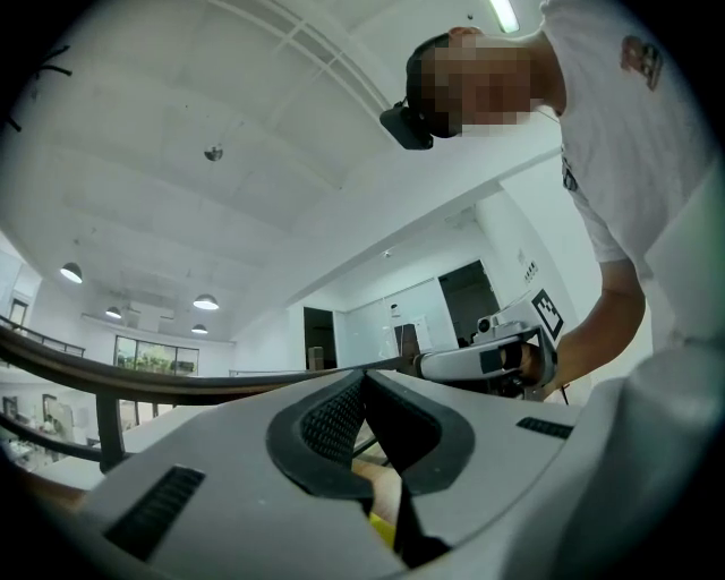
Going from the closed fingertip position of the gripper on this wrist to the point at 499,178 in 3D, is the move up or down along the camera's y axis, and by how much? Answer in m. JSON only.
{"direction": "up", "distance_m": 1.106}

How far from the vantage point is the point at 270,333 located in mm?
4186

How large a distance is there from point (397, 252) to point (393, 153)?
8.587 ft

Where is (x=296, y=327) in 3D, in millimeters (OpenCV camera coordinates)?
(-1557, 901, 3783)

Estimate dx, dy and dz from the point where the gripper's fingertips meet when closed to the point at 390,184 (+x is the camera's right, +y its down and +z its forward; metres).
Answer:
(0.348, -1.440, 1.916)

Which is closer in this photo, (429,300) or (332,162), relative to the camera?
(332,162)

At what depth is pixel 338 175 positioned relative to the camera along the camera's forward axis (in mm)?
2701

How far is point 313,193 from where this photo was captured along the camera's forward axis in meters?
2.921

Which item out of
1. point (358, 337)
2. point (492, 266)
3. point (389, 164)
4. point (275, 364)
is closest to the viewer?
point (389, 164)

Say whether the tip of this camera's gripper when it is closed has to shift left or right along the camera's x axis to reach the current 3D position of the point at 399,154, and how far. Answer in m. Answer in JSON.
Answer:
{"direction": "right", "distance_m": 0.510}

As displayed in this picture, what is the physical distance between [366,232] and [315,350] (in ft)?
5.910

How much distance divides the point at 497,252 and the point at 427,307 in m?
1.863

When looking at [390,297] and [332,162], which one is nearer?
[332,162]

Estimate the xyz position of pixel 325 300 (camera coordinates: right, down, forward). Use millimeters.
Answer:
(-1058, 323, 4759)

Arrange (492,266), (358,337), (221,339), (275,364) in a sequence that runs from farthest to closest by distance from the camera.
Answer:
(221,339) → (358,337) → (275,364) → (492,266)

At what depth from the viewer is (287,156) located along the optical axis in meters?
2.138

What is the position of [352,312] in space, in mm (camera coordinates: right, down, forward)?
(-302, 674, 5012)

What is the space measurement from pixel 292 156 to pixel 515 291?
13.993ft

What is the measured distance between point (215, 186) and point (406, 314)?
4.733m

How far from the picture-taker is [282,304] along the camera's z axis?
3289 mm

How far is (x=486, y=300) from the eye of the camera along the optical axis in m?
4.759

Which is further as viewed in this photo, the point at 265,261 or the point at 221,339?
the point at 221,339

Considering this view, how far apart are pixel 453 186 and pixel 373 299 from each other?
3497 millimetres

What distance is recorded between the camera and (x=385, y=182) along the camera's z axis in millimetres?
2086

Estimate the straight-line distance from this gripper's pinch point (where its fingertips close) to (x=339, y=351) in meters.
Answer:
4.867

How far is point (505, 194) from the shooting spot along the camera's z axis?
131.5cm

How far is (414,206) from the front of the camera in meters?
1.723
